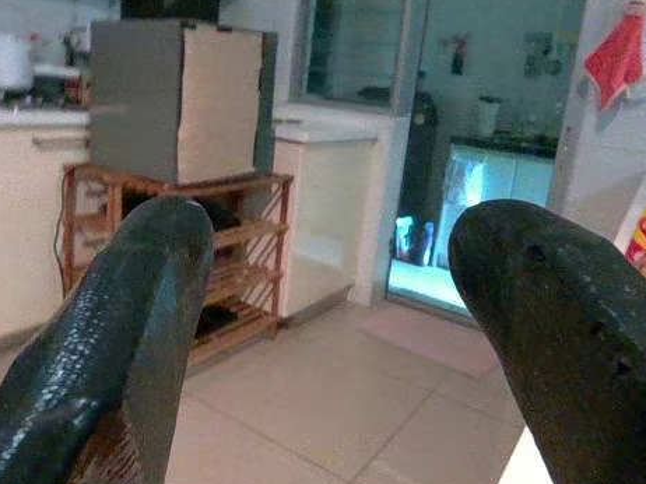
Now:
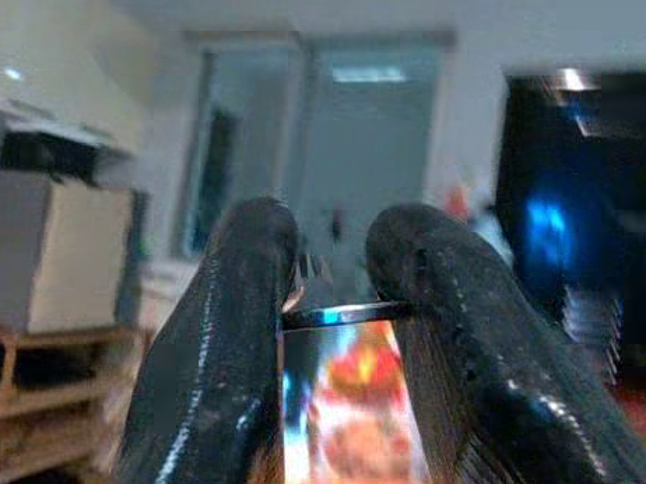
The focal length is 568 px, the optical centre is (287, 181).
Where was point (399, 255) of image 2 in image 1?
on the gripper
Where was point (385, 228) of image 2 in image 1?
on the gripper
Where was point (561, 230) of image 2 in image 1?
out of view
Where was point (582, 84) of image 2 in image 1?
out of view
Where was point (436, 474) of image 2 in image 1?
on the gripper
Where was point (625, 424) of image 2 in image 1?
on the gripper
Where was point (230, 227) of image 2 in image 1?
on the gripper
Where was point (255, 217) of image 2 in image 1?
on the gripper
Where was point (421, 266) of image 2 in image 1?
on the gripper
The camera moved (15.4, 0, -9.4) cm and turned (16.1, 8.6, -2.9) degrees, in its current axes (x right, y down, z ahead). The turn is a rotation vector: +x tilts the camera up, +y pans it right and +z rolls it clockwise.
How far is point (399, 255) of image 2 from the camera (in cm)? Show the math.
Same point in image 1: it moves with the camera, so can't triangulate
Depth by eye ≈ 8.5 cm
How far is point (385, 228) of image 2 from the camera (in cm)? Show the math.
Same point in image 1: it moves with the camera, so can't triangulate
Depth by eye ≈ 9.2 cm
